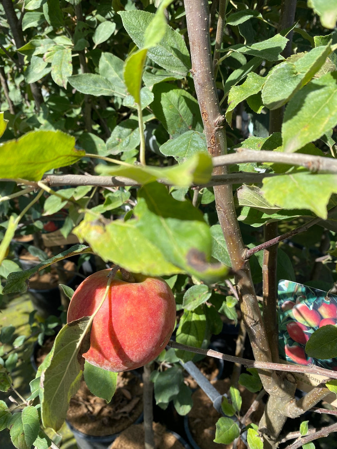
How wide is the red apple at (125, 319) from the gripper's point of view, in centimetres?
Around 7.1 centimeters across.
The red apple at (125, 319) — depth, in centimetres?
The depth is 33.0 centimeters.
